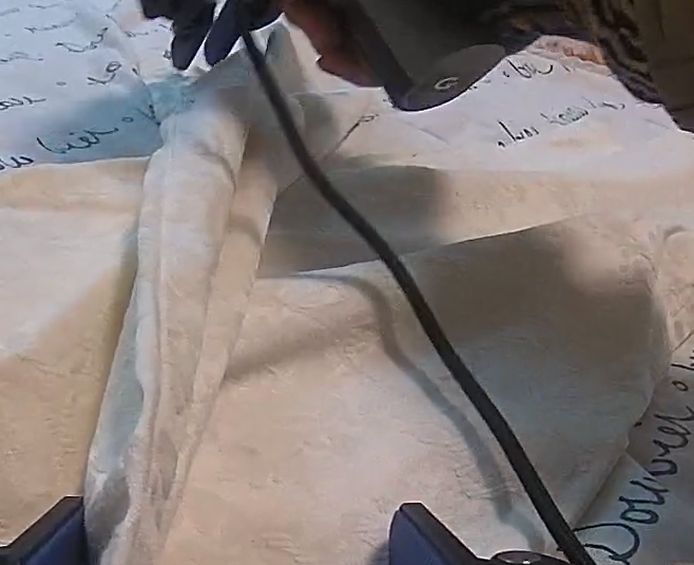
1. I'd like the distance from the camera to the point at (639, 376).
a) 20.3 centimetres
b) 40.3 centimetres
a
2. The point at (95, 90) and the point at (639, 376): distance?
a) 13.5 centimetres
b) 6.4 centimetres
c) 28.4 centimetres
c
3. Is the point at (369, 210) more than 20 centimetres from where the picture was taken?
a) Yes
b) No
a
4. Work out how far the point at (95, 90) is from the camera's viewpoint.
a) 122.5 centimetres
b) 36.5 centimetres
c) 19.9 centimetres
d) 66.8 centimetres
b
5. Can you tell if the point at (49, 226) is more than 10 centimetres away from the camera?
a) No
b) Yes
b
